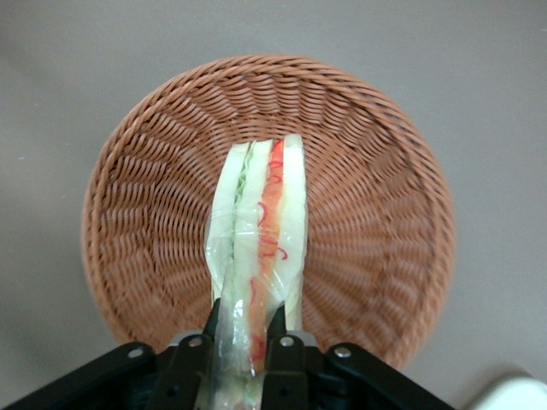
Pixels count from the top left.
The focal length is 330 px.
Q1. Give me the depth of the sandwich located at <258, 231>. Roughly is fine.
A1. Somewhere near 16 cm.

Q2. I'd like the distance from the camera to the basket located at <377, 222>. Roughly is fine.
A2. 29 cm or so.

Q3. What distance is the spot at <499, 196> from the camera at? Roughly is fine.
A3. I'd say 30 cm.

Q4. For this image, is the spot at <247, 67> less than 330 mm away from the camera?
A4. Yes.

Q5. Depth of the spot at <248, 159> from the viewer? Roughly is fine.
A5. It's about 18 cm away.

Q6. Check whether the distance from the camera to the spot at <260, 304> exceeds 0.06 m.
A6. Yes.

